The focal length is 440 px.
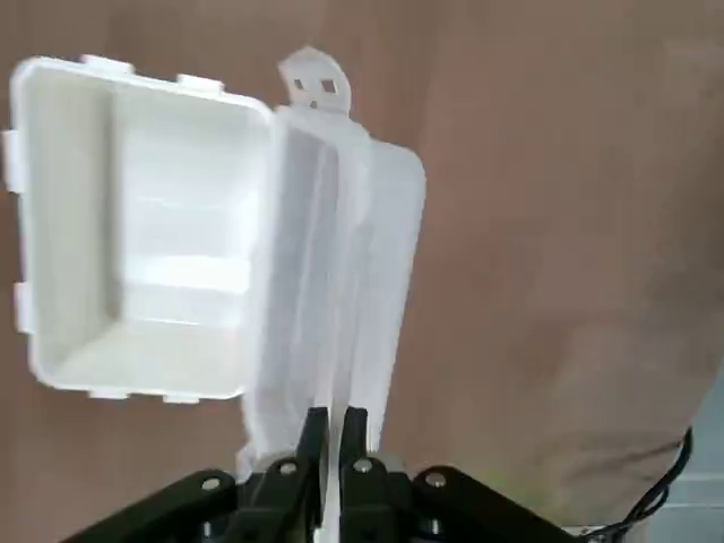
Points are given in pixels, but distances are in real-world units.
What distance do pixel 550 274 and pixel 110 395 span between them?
1.359ft

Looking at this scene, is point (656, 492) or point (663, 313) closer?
point (663, 313)

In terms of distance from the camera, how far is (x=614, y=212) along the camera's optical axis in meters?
0.442

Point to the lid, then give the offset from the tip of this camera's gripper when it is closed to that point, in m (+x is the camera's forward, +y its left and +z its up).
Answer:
(339, 260), offset (-0.002, 0.000, 0.059)

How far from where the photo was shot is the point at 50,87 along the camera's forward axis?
0.257m

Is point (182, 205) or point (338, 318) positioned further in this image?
point (182, 205)

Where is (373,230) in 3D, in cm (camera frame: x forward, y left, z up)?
(15.7, -0.4, 1.5)

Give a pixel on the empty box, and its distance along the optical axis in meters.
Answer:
(147, 226), 0.373 meters

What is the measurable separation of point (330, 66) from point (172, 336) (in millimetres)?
265

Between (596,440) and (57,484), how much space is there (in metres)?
0.619

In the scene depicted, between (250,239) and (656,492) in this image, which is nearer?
(250,239)

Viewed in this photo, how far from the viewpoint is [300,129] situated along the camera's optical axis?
0.612 ft

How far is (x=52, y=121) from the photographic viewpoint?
10.54 inches

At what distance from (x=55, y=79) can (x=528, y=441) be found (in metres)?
0.568

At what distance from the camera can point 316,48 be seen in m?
0.353

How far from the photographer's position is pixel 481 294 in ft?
1.484

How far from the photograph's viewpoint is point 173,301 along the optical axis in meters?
0.398

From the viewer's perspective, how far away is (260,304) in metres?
0.220

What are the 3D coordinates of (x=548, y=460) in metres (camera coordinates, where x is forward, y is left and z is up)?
(0.545, -0.231, -0.235)
